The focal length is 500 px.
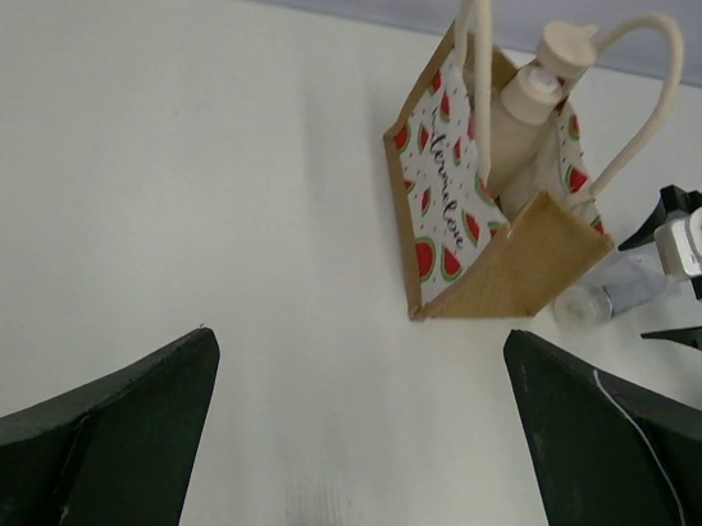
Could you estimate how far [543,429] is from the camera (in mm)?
119

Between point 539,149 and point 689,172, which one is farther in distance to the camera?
point 689,172

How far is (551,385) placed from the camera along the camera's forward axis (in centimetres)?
11.5

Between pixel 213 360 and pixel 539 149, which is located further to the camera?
pixel 539 149

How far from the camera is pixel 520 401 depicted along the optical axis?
0.448 feet

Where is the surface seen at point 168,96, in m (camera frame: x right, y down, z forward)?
(-0.182, -0.166, 0.511)

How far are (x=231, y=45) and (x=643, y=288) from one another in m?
0.515

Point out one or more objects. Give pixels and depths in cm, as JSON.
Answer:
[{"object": "beige pump-top soap bottle", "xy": [523, 103], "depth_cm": 40.9}]

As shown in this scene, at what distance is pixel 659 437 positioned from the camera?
0.073 meters

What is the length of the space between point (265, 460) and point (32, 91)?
0.397 metres

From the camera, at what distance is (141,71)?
0.518 metres

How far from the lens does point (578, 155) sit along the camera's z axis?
40.0 cm

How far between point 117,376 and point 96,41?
1.725 ft

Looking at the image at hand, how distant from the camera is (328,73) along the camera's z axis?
0.583m

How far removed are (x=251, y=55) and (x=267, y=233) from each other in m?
0.228

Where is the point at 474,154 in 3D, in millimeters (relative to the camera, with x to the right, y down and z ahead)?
(90, -79, 363)

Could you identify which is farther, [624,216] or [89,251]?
[624,216]

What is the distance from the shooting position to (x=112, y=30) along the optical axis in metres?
0.532
